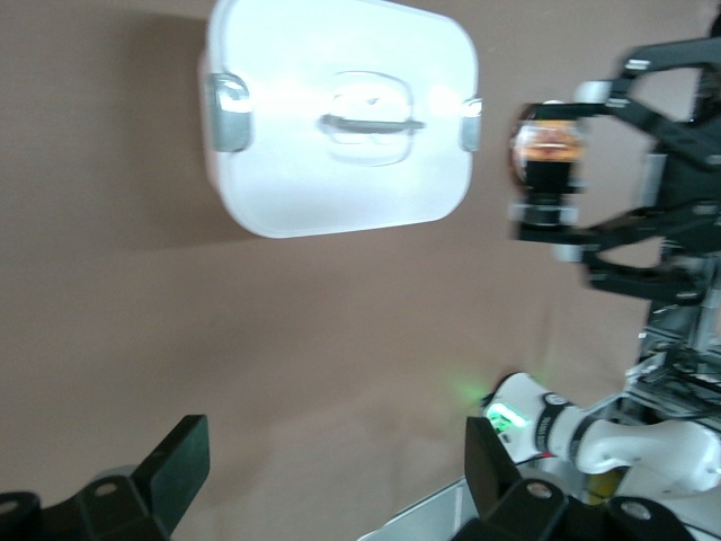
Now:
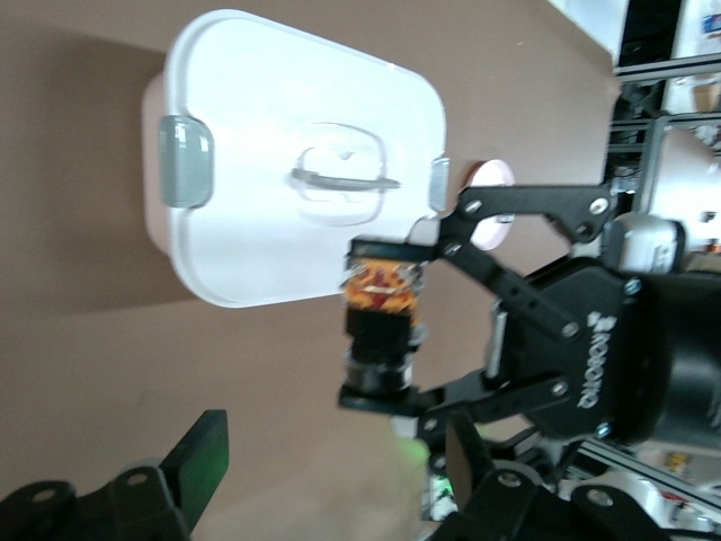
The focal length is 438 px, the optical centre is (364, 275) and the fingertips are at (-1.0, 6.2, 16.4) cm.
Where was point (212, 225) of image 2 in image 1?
[253, 166]
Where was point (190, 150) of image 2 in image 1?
[230, 102]
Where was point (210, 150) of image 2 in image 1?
[246, 101]
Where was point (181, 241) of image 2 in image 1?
[229, 180]
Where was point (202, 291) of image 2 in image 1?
[251, 224]
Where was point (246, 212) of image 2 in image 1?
[282, 154]
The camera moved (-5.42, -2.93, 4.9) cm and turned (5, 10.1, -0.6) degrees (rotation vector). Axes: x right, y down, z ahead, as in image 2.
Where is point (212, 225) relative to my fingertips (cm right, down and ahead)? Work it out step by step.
Match in image 1: (253, 166)
Lens distortion: small
With the camera's turn undone = (253, 166) rotated by (-5, -10.1, 0.6) degrees = (170, 199)
Parallax in x = 170 − 212 = -42 px
Pixels from centre = 170 − 364 = -194 px
Depth = (focal length × move right − pixels from centre × move ahead) / parallax = (438 × (-5.42) − (-194) × 4.9) / (-42) = (-2373.96 − (-950.6)) / (-42) = -1423.36 / (-42) = 33.9 cm
Right of the camera = (x − centre x) × depth / focal length = (212 − 364) × 33.9 / 438 = -11.8 cm
Down from the camera = (y − centre y) × depth / focal length = (225 − 275) × 33.9 / 438 = -3.9 cm
From the fingertips = (right, down, depth) − fingertips = (-11.8, -3.9, 33.9) − (-1.0, 6.2, 16.4) = (-10.8, -10.1, 17.5) cm
Is that point where the fingertips would close? no
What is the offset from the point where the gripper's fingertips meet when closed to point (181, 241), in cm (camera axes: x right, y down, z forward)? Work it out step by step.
Match in image 1: (229, 180)
Lens distortion: small
With the camera's turn undone = (229, 180) rotated by (-5, -10.1, 0.6) degrees = (142, 212)
Parallax in x = 142 − 181 = -39 px
Pixels from centre = 142 − 364 = -222 px
Depth = (focal length × move right − pixels from centre × move ahead) / parallax = (438 × (-5.42) − (-222) × 4.9) / (-39) = (-2373.96 − (-1087.8)) / (-39) = -1286.16 / (-39) = 33.0 cm
Right of the camera = (x − centre x) × depth / focal length = (181 − 364) × 33.0 / 438 = -13.8 cm
Down from the camera = (y − centre y) × depth / focal length = (241 − 275) × 33.0 / 438 = -2.6 cm
From the fingertips = (right, down, depth) − fingertips = (-13.8, -2.6, 33.0) − (-1.0, 6.2, 16.4) = (-12.8, -8.8, 16.6) cm
Is that point where the fingertips would close? no
